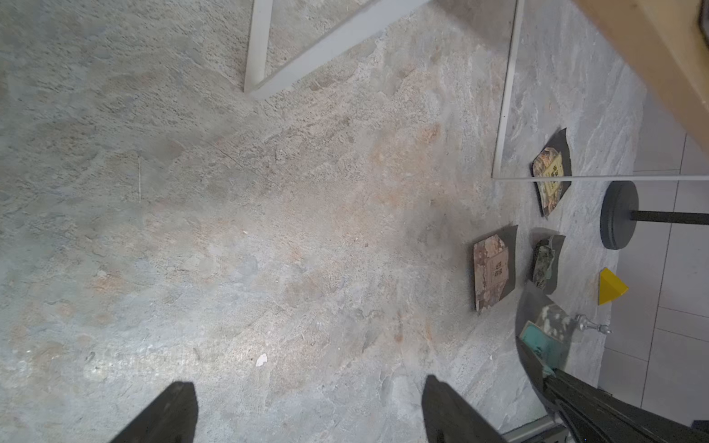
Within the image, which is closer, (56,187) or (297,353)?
(56,187)

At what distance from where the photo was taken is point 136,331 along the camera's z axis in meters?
0.155

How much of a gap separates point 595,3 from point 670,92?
0.236 ft

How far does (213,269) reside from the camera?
17.8cm

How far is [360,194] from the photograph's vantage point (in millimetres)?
245

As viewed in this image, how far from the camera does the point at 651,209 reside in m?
0.645

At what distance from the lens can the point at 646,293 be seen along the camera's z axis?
64.2cm

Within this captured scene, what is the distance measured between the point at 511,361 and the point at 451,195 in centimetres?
24.4

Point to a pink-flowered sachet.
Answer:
(494, 270)

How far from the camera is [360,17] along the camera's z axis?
3.94 inches

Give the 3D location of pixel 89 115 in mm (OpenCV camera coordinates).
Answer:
(-131, -49, 133)

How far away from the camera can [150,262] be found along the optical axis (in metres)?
0.156

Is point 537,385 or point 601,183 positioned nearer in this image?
point 537,385

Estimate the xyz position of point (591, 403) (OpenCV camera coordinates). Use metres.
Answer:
(0.153, 0.112, 0.225)

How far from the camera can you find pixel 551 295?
47.6cm

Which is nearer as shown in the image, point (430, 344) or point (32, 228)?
point (32, 228)

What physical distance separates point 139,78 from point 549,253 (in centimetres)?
45.8

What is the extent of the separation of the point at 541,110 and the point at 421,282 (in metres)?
0.261
